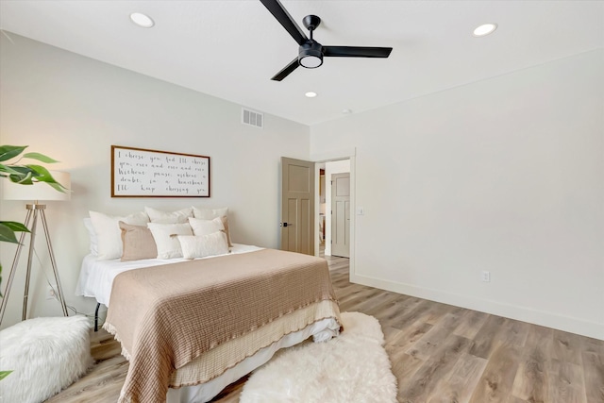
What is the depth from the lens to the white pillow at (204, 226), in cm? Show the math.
Edges: (190, 226), (224, 226)
Physical size across the view: about 34.6 cm
Size in the image = 224 - 190 = 34 px
Focal length: about 290 px
Distance = focal length * physical size / size in the image = 290 * 34.6 / 34 = 295.1 cm
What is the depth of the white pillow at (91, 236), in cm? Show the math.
Edges: (87, 217), (95, 256)
Physical size across the view: about 36.5 cm
Size in the image = sqrt((95 - 87)^2 + (256 - 217)^2) = 40 px
Distance = focal length * physical size / size in the image = 290 * 36.5 / 40 = 264.6 cm
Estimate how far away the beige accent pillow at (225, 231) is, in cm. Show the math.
Edges: (223, 215), (231, 246)
Physical size across the view: about 36.6 cm
Size in the image = sqrt((231 - 223)^2 + (246 - 215)^2) = 32 px
Distance = focal length * physical size / size in the image = 290 * 36.6 / 32 = 331.7 cm
